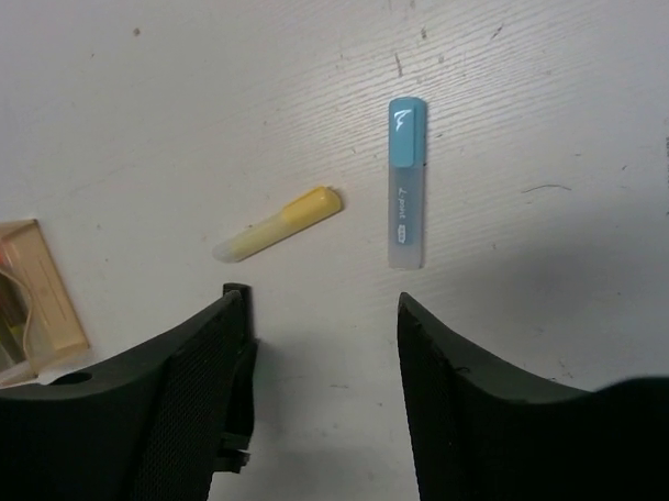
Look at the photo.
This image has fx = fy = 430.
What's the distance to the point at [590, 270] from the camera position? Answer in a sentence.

The point at [590, 270] is at a depth of 274 mm.

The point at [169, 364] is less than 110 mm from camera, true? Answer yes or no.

yes

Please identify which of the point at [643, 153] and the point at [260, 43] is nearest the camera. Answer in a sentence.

Comparing how far the point at [643, 153] and the point at [260, 43] are from the camera, the nearer is the point at [643, 153].

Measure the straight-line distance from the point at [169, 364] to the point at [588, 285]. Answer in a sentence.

The distance separating the point at [169, 364] and the point at [588, 285] is roughly 274 mm.

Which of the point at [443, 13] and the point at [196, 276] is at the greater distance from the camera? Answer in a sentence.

Of the point at [443, 13] and the point at [196, 276], the one farther from the camera is the point at [196, 276].

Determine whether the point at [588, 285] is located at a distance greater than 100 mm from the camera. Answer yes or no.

yes

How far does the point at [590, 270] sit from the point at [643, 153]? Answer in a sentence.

Measured point to point, the point at [643, 153] and the point at [590, 270] are 76 mm apart.

